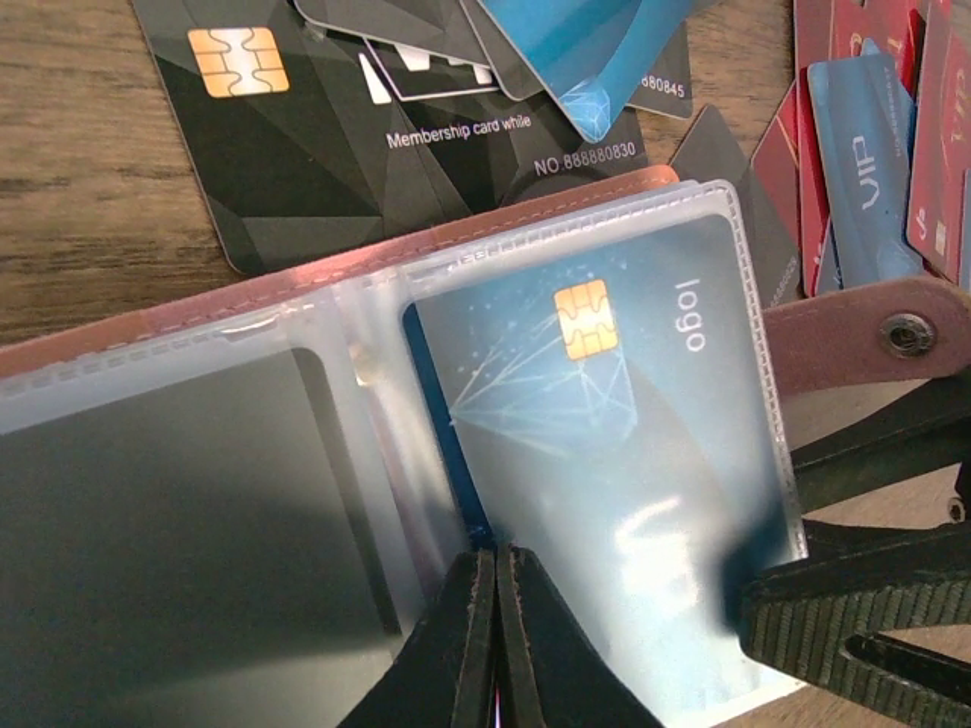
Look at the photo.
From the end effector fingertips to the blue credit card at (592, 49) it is 9.7 centimetres.
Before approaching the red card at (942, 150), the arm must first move 15.8 centimetres to the right and 5.4 centimetres up.
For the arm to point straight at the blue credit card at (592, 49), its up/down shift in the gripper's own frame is 7.9 centimetres up.
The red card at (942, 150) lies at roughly 20.7 centimetres from the camera.
